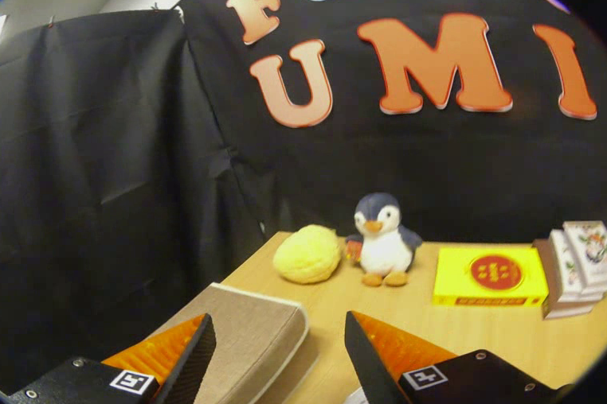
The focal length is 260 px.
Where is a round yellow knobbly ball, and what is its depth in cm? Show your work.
Location: (307, 254)
Endpoints: (273, 254), (341, 254)
Span in pixels = 341 − 273 = 68 px
True span ≈ 16.0 cm
Distance = focal length × true span ÷ span in pixels = 260 × 16.0 ÷ 68 = 61.2 cm
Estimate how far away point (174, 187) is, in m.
1.005
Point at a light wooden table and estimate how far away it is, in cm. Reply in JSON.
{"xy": [475, 327], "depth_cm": 32.9}
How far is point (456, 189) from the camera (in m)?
0.578
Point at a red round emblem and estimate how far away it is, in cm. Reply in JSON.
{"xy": [490, 277], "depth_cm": 38.9}
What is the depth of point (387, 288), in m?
0.524
